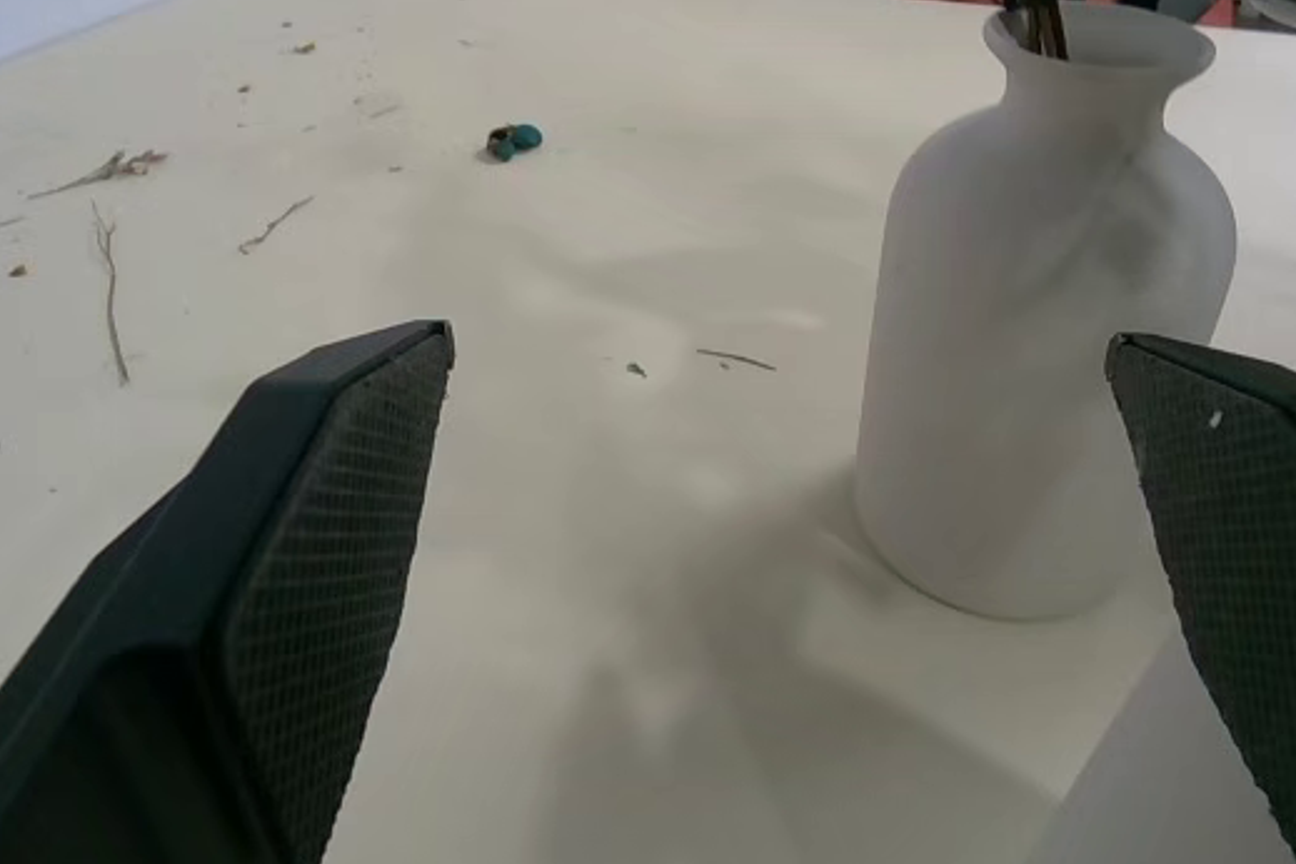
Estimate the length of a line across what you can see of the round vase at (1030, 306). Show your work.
Physical size ≈ 7.4 cm
Edges: (880, 283), (1206, 334)
Size in the image = √((1206 − 880)² + (334 − 283)²) = 330 px
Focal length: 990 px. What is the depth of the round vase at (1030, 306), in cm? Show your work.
Depth = focal length × physical size / size in the image = 990 × 7.4 / 330 = 22.2 cm
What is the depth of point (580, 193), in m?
0.458
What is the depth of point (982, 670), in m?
0.236
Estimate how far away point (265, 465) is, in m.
0.068
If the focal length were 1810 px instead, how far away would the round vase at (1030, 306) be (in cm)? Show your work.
Depth = focal length × physical size / size in the image = 1810 × 7.4 / 330 = 40.6 cm
